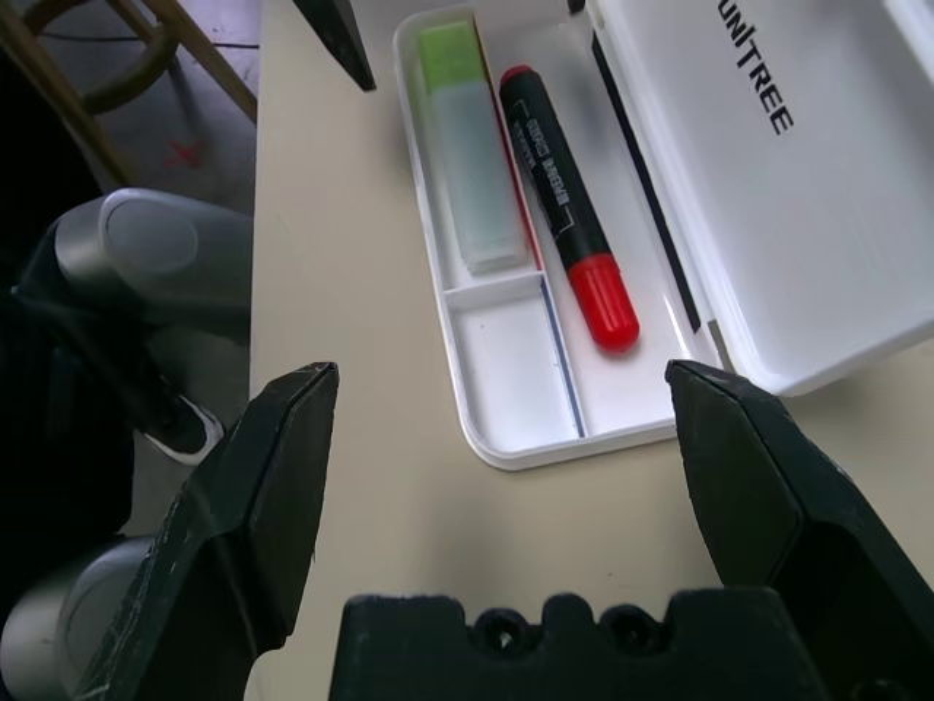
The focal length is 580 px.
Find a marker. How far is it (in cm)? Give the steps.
Position in the image: (543, 152)
Edges: (548, 218), (589, 201)
Span in pixels = sqrt((589 - 548)**2 + (218 - 201)**2) = 44 px
True span ~ 1.6 cm
Depth = focal length * true span / span in pixels = 580 * 1.6 / 44 = 21.1 cm
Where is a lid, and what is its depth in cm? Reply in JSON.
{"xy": [782, 116], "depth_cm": 16.4}
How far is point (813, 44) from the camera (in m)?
0.152
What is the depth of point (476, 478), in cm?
19.3
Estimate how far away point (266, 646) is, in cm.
8.8
